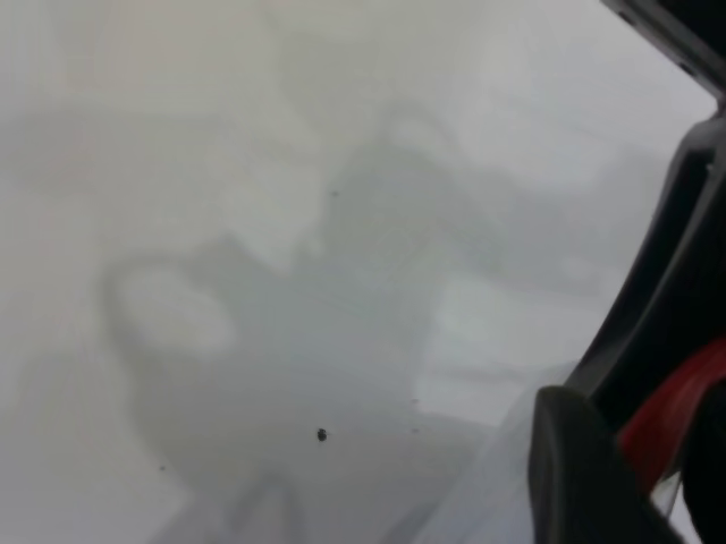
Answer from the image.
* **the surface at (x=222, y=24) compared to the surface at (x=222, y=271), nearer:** The surface at (x=222, y=271)
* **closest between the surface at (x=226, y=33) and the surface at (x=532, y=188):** The surface at (x=226, y=33)
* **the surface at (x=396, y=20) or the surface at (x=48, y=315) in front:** The surface at (x=48, y=315)
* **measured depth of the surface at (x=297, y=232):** 12 inches
